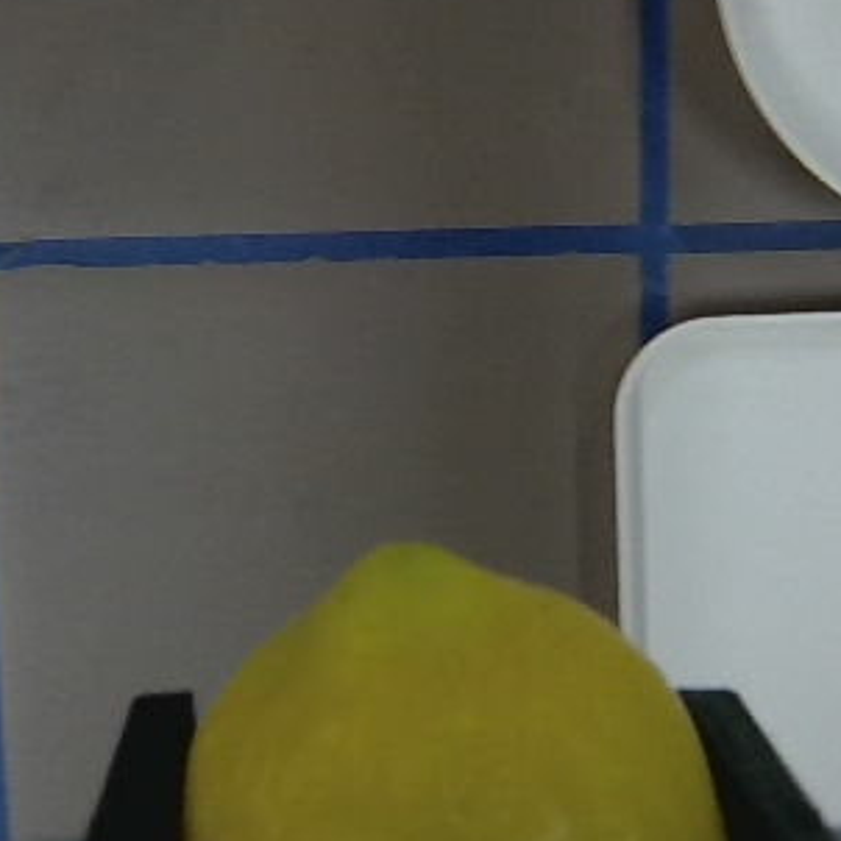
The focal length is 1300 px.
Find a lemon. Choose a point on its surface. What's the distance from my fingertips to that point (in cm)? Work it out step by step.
Where the fingertips would meet: at (432, 758), depth ≈ 16.0 cm
Lemon: at (446, 767), depth ≈ 12.1 cm
Forward = object depth − fingertip depth = 12.1 − 16.0 = -3.9 cm
Right of the fingertips ≈ -0.1 cm
Down from the fingertips ≈ -1.3 cm
Distance = √(forward² + right² + down²) = √((-3.9)² + (-0.1)² + (-1.3)²) = 4.1 cm
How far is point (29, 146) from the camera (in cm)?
43.3
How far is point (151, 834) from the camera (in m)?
0.125
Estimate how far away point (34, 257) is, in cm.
43.9
